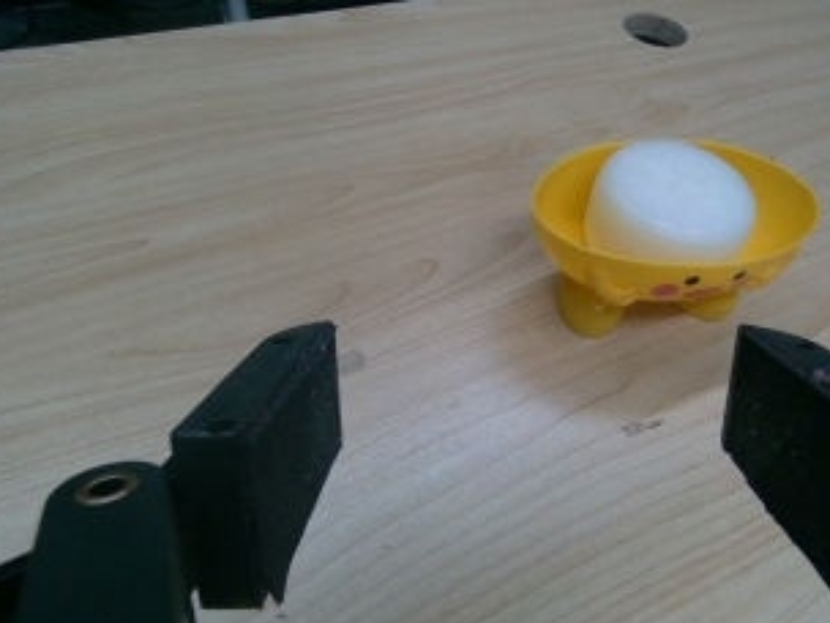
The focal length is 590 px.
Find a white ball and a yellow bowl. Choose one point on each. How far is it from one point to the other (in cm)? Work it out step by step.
White ball: pixel (673, 203), depth ≈ 22.7 cm
Yellow bowl: pixel (610, 280), depth ≈ 22.8 cm
Difference in the image plane ≈ 3.8 cm
Depth difference = 22.8 - 22.7 = 0.1 cm
Straight-line distance = √(difference in the image plane² + depth difference²) = √(3.8² + 0.1²) = 3.8 cm
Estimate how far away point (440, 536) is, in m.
0.21
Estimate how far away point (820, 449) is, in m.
0.08
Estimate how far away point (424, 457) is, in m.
0.22
